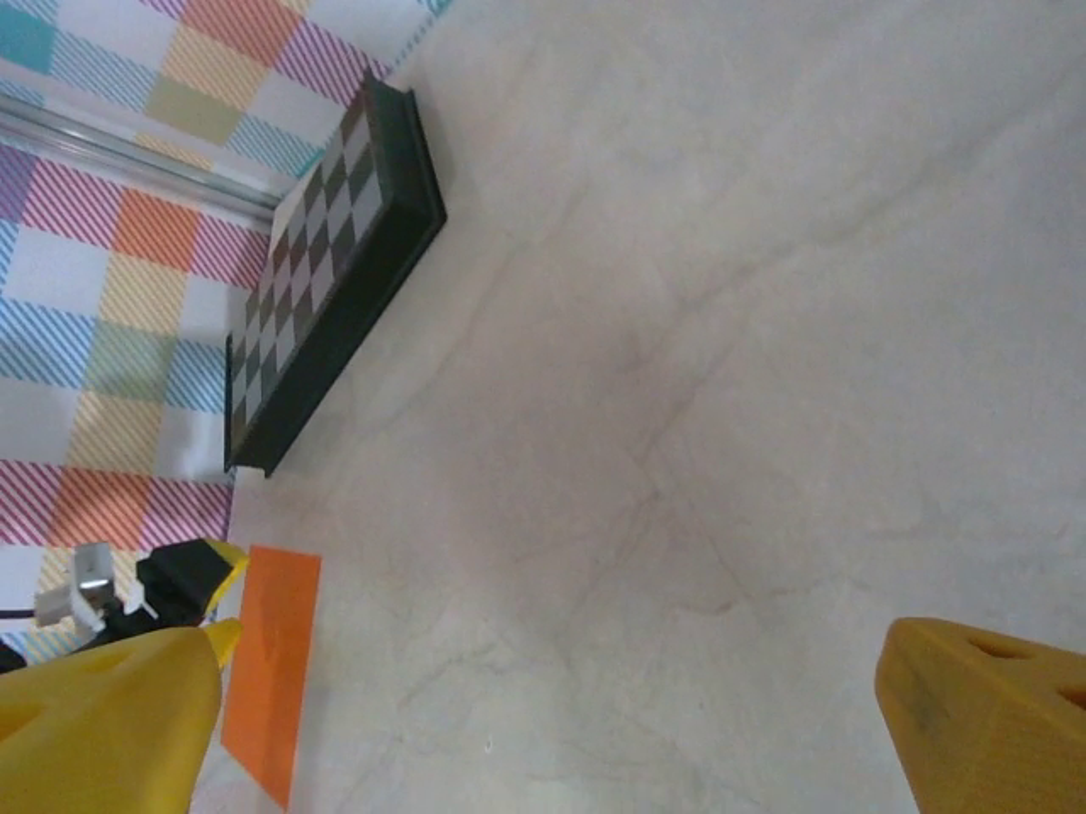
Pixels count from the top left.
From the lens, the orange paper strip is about 57.0 centimetres away.
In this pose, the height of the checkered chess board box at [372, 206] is 4.2 centimetres.
